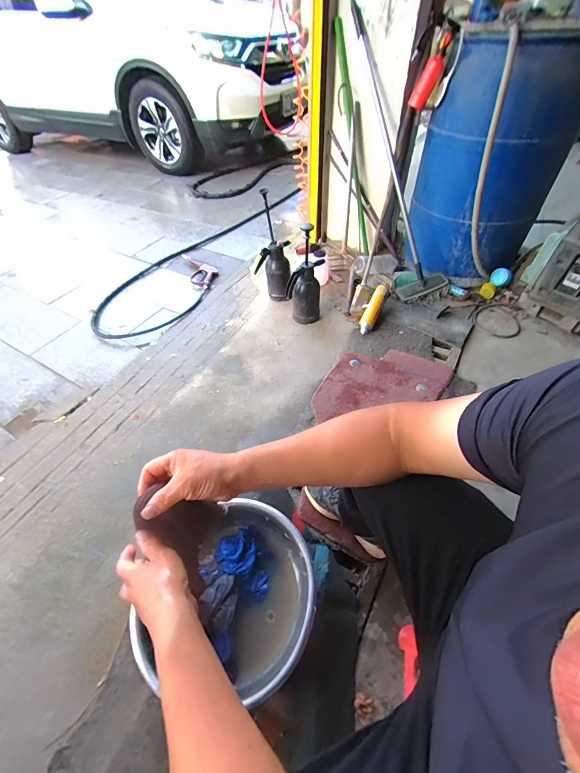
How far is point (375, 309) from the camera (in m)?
1.480
